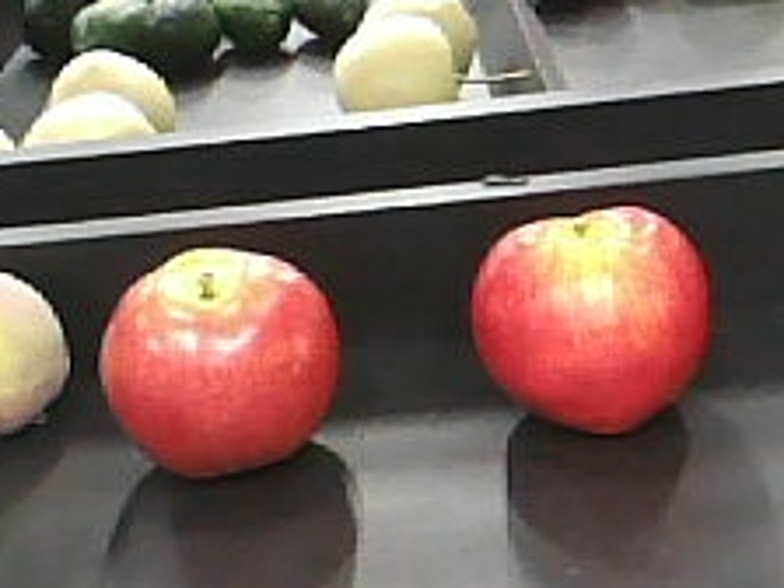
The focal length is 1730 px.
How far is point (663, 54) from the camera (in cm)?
120.8
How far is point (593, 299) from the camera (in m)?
0.685
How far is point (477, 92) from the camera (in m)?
1.148
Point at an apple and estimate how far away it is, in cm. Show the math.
Pixel: (222, 348)
Edge pixels: (99, 364), (337, 364)
Span in the image = 337 - 99 = 238 px
Actual span ≈ 9.6 cm
Depth = focal length * actual span / span in the image = 1730 * 9.6 / 238 = 69.8 cm
